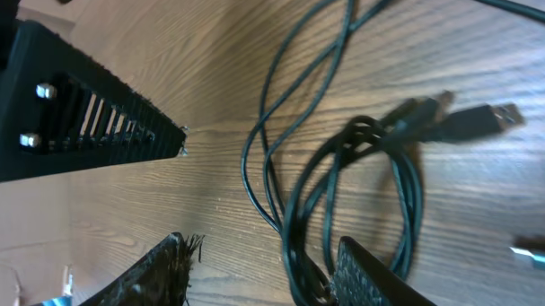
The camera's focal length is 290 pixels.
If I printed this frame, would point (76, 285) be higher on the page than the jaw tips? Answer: No.
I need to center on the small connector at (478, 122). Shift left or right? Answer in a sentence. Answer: The side of the gripper that the small connector at (478, 122) is on is the right.
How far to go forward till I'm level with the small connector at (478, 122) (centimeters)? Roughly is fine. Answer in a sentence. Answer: Counting only the direction the gripper points, the small connector at (478, 122) is ahead of the jaw tips by 8 cm.
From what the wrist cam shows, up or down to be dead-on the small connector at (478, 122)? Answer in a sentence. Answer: To point right at the small connector at (478, 122), the image-frame shift for the gripper is up.
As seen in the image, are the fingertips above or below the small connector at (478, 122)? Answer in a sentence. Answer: The fingertips appear below the small connector at (478, 122) in the image.
